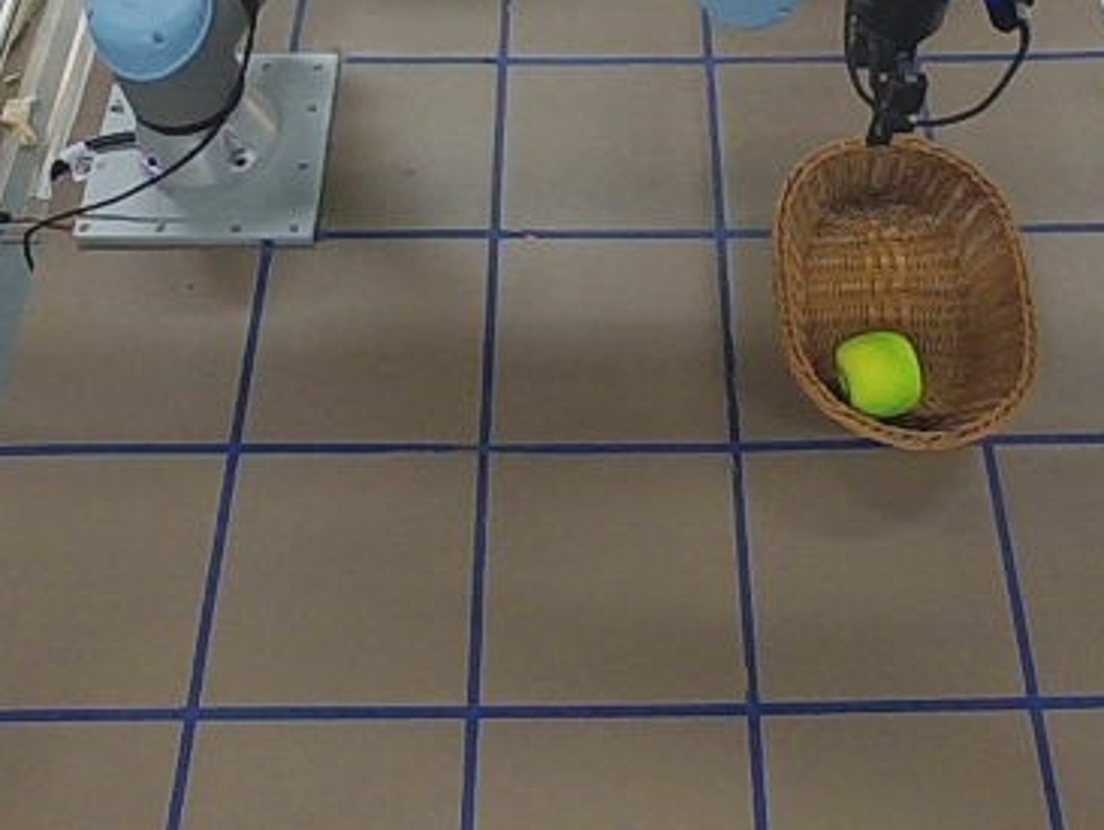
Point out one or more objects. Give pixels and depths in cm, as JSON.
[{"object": "green apple", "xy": [879, 372], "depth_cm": 100.0}]
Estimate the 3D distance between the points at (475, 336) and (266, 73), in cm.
41.5
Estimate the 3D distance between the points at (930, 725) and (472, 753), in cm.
38.6
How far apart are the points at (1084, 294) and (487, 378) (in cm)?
61.7
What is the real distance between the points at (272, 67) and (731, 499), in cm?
71.1
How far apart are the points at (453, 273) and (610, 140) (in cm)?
23.9
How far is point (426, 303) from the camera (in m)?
1.145
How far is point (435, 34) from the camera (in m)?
1.324
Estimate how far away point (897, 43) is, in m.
0.889
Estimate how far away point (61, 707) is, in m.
0.950
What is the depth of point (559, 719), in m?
0.944
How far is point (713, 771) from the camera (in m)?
0.923
